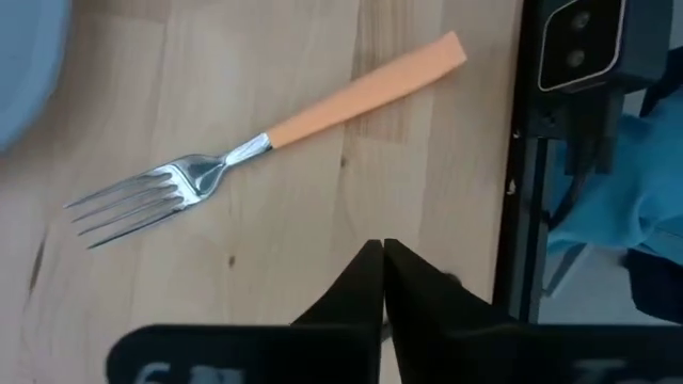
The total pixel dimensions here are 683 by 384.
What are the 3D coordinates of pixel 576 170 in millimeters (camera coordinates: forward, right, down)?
(172, 117, -13)

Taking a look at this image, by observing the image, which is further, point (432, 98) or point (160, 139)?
point (432, 98)

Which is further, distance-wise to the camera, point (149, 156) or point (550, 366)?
point (149, 156)

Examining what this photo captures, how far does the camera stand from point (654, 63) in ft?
0.482

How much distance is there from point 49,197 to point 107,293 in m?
0.052

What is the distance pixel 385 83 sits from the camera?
18.7 centimetres

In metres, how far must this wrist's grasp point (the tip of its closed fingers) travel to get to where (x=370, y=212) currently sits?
0.077

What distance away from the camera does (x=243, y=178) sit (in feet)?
0.572

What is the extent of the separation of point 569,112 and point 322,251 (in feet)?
0.470

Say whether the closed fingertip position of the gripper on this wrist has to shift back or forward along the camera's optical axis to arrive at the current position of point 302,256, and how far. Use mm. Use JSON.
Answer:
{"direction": "forward", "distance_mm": 70}

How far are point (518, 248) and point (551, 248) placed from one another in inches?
0.96

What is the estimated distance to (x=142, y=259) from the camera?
166 mm

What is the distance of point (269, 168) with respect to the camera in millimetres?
176

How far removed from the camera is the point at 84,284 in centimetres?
16.1

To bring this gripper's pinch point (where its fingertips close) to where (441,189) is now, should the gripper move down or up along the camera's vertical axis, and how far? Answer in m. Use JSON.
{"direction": "up", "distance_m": 0.023}

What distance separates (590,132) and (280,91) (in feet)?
0.503

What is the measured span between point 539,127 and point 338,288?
168 millimetres

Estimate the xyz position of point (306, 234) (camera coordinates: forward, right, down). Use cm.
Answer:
(18.0, -2.0, 2.0)

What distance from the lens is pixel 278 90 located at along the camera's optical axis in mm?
177

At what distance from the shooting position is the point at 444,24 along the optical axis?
0.634ft

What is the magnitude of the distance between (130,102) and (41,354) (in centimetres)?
12.4

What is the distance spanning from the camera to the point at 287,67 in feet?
0.585

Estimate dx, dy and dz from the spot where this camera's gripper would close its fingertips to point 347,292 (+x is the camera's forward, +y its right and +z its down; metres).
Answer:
(-0.041, -0.010, 0.000)

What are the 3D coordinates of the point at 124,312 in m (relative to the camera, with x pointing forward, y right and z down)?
(0.164, -0.106, 0.056)
